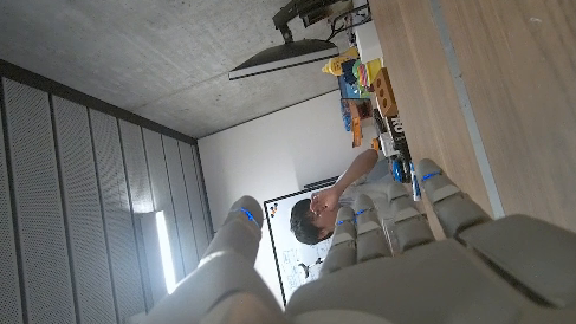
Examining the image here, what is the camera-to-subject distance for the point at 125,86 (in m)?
1.705

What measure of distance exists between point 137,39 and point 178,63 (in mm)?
245

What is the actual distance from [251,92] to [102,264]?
4.580 feet

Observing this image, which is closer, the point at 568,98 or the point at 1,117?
the point at 568,98

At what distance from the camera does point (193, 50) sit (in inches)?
60.70

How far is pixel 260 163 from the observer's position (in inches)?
97.23

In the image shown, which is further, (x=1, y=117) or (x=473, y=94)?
(x=1, y=117)

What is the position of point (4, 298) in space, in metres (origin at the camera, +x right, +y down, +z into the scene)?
(-1.104, 0.494, 1.038)

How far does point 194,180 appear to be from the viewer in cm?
241.9

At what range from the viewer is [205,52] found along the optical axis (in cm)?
158.0

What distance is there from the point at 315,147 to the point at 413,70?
202.4 centimetres

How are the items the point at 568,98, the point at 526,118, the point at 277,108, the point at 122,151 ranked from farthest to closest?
the point at 277,108 > the point at 122,151 > the point at 526,118 > the point at 568,98

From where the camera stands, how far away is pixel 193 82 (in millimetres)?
1804

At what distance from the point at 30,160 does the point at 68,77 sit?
47.0 cm

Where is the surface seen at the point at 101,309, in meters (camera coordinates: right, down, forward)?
(-0.965, 0.705, 1.344)

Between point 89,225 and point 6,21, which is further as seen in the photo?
point 89,225

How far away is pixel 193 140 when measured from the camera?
8.508 feet

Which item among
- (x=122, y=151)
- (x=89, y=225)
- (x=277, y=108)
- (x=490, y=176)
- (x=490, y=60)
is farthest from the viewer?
(x=277, y=108)

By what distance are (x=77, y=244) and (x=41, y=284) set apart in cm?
21.6

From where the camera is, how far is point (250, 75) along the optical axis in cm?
92.1

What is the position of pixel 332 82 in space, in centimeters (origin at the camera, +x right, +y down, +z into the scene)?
(38.0, -59.8, 223.4)

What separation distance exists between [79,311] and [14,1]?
1.220 m

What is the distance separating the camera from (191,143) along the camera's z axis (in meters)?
2.542
